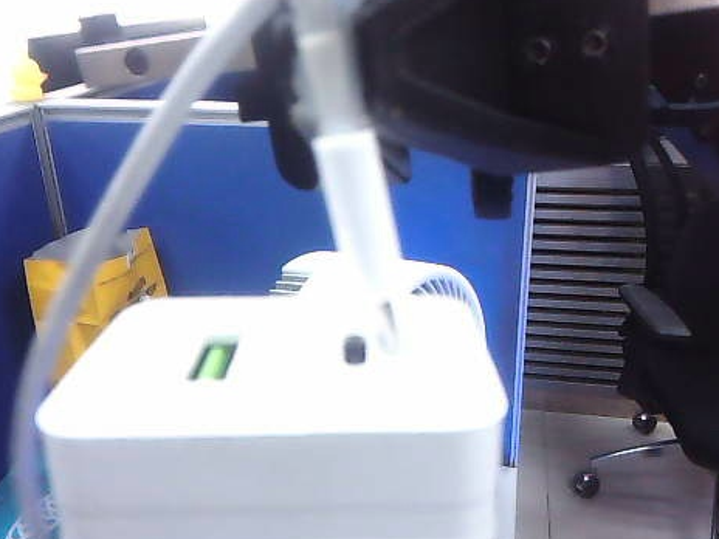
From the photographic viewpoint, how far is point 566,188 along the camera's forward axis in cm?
220.0

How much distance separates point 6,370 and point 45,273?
157mm

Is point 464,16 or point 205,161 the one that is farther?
point 205,161

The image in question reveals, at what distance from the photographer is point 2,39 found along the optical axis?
2.217m

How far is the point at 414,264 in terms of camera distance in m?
0.618

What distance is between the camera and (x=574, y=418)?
8.149 feet

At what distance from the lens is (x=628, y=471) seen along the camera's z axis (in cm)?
221.9

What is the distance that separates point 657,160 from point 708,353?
534mm

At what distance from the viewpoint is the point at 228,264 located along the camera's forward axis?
3.008 ft

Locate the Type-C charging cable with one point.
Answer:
[350,197]

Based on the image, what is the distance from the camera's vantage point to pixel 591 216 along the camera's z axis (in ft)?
7.292

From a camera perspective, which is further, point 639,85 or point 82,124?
point 82,124

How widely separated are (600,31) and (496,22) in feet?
0.083

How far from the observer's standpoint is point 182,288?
3.098ft

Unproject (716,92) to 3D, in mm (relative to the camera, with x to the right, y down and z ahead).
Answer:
(123, -61, 240)

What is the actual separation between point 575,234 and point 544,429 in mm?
686

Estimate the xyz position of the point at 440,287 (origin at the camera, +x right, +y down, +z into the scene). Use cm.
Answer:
(7.2, 1.6, 62.2)

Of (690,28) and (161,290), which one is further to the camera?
(161,290)
